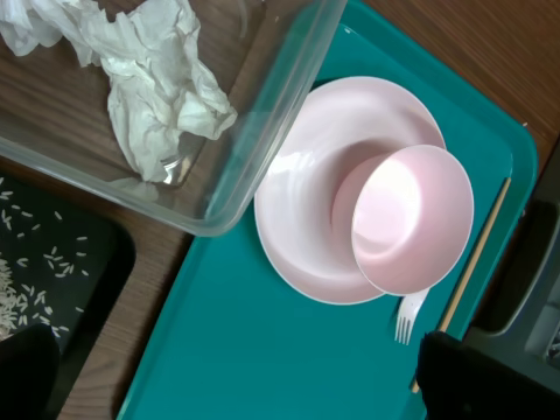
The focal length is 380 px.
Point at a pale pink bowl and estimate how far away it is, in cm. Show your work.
Location: (405, 196)
Endpoints: (356, 260), (462, 168)
Apparent size = √((462 - 356)² + (260 - 168)²) = 140 px
Actual size ≈ 11.5 cm
Depth = focal length · actual size / apparent size = 380 · 11.5 / 140 = 31.2 cm
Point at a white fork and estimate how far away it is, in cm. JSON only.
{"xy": [410, 314], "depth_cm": 36.5}
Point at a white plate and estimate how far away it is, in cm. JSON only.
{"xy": [363, 118], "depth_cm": 31.7}
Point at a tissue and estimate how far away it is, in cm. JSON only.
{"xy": [169, 100], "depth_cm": 25.8}
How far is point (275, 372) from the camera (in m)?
0.336
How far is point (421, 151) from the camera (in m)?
0.307
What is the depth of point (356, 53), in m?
0.311
